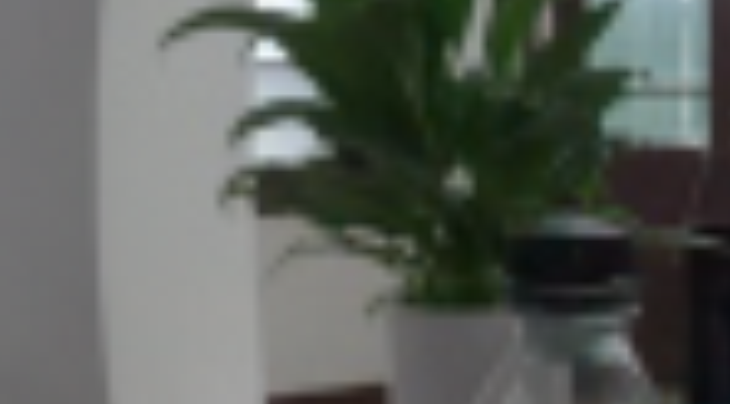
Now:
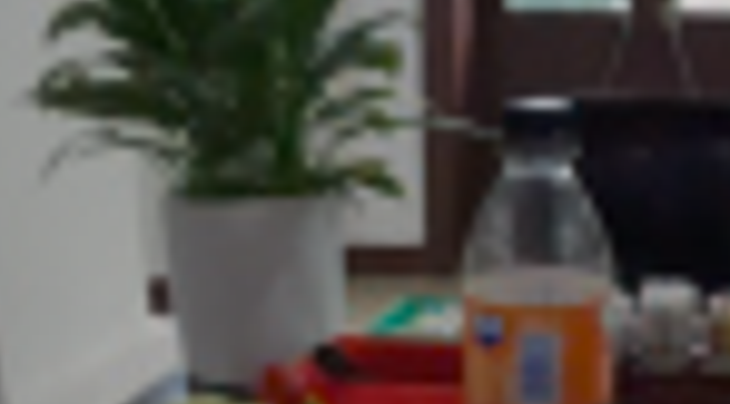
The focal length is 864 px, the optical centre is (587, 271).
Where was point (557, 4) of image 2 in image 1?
[640, 141]
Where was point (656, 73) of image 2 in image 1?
out of view
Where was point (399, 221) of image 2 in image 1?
hidden
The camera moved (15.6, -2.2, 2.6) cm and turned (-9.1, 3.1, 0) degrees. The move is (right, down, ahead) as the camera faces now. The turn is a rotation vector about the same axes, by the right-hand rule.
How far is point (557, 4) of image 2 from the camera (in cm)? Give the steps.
Same point in image 1: (640, 141)
Lens distortion: too large to triangulate
Depth ≈ 371.9 cm
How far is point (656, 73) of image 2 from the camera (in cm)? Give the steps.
Same point in image 1: out of view, so can't triangulate
Depth ≈ 374.0 cm
